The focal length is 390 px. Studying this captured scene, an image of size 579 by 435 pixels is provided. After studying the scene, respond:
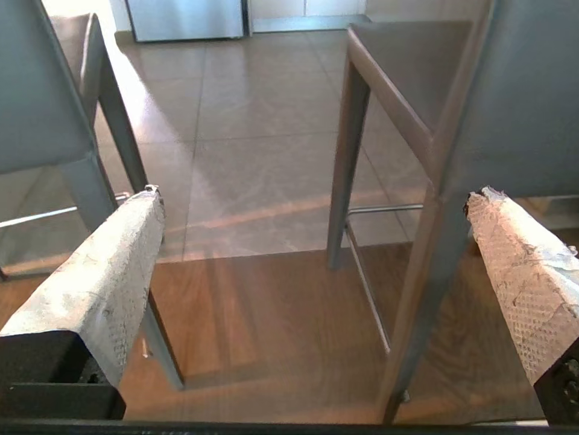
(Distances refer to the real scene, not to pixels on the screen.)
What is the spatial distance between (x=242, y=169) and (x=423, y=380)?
82.6cm

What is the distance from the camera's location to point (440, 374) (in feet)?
2.536

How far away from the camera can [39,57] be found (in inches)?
12.82

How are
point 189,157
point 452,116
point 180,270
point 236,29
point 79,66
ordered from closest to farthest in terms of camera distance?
point 452,116, point 79,66, point 180,270, point 189,157, point 236,29

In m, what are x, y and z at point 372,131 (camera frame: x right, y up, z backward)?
(0.310, 0.321, -1.478)

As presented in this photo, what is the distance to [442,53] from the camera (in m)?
0.524

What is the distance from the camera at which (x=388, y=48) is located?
0.547 meters

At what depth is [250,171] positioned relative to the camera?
1287mm

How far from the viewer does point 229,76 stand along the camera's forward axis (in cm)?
188.1

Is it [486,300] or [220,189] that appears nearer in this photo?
[486,300]

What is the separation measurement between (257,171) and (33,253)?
0.677 metres

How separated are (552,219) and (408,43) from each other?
0.833 m

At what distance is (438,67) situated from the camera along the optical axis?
48.9 cm

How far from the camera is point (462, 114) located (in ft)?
0.999

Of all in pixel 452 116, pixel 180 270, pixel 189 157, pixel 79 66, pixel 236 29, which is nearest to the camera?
pixel 452 116

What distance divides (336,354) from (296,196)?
1.716 ft

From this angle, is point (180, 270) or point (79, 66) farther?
point (180, 270)

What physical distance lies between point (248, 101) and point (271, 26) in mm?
892

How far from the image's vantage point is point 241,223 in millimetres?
1094

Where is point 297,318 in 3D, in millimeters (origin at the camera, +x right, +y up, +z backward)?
(16, -225, -865)

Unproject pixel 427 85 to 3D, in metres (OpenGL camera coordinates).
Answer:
(0.157, 0.150, -0.450)

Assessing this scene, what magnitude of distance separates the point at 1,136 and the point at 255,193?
863 mm

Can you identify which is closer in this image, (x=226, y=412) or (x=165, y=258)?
(x=226, y=412)
